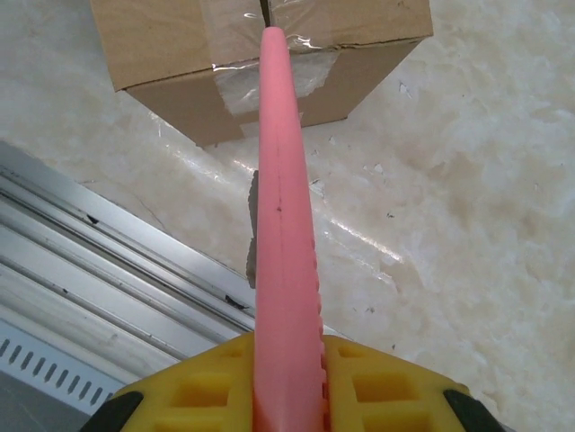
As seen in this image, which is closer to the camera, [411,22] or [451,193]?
[411,22]

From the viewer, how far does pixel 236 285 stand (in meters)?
0.31

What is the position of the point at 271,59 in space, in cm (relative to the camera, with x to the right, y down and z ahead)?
(-0.5, -5.3, 11.7)

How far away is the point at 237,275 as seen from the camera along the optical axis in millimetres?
311

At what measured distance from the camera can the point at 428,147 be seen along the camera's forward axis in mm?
316

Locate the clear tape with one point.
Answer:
[229, 81]

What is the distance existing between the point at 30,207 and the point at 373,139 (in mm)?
301

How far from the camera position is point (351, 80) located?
0.19 m

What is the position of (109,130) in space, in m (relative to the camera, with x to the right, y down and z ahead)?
(-0.151, -0.075, 0.296)

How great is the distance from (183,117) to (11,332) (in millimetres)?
258

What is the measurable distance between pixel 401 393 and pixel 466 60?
331mm

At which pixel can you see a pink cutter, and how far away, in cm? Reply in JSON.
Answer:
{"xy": [283, 225], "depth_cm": 8.3}

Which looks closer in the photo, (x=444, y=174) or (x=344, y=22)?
(x=344, y=22)

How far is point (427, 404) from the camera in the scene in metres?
0.06

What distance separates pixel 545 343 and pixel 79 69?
0.49m

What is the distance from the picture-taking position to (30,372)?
30.4 centimetres

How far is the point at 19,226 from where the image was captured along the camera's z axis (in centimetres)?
29.6

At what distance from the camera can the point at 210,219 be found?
1.007 ft
